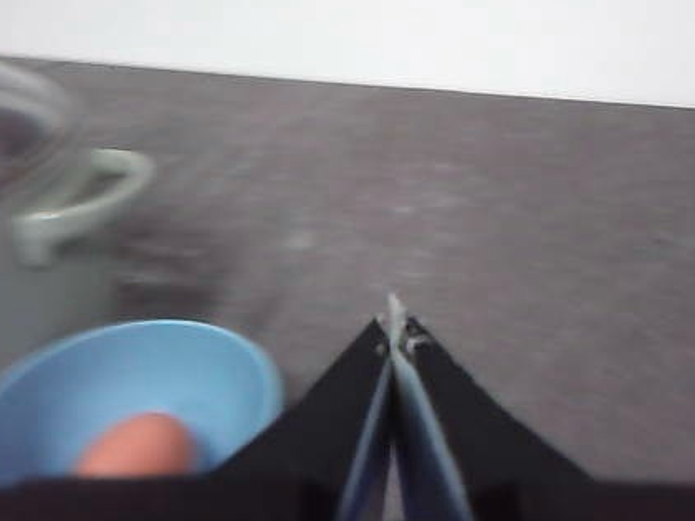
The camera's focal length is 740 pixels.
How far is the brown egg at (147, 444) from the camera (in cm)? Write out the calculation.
Actual size ≈ 4.1 cm
Edges: (88, 447), (192, 442)
Size in pixels = √((192 - 88)² + (447 - 442)²) = 104 px
Depth = focal length × actual size / size in pixels = 740 × 4.1 / 104 = 29.2 cm
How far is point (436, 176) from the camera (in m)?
0.614
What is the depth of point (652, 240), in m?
0.525
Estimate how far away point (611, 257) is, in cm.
50.5
